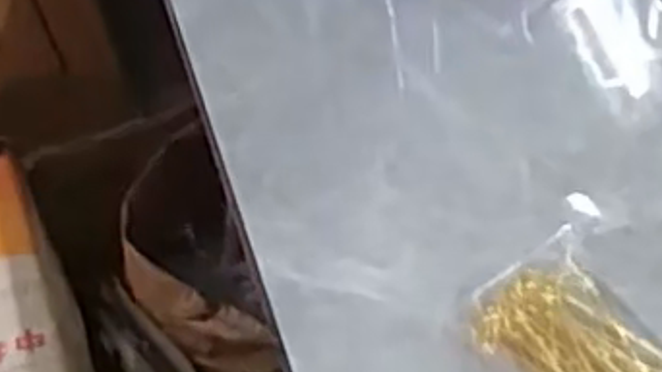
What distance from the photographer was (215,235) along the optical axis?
789 millimetres

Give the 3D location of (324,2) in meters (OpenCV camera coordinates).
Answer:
(-0.003, -0.079, 0.486)

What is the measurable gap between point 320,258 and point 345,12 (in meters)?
0.125

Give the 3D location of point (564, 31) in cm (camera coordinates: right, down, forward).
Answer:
(9.5, -6.3, 45.5)

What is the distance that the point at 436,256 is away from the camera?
404mm

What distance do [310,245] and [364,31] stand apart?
107mm

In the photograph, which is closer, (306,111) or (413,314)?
(413,314)

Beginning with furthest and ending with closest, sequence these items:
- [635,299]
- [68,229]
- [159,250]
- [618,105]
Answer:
[68,229]
[159,250]
[618,105]
[635,299]

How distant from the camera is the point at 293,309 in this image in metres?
0.398

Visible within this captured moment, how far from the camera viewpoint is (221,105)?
0.459 meters

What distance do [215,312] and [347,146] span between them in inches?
12.35

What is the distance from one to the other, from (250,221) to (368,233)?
0.045m

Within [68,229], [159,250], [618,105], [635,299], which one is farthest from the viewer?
[68,229]

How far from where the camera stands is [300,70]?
0.465 m

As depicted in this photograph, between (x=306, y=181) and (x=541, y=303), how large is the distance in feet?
0.349

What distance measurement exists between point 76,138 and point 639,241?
57.5cm

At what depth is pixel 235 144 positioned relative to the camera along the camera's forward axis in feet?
1.474

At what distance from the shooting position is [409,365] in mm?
383

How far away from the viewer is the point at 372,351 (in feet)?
1.271

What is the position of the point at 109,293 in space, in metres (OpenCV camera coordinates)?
(-0.155, 0.075, 0.789)

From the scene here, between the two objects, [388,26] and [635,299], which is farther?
[388,26]

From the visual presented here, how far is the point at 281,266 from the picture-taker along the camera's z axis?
406 millimetres

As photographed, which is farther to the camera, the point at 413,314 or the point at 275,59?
the point at 275,59
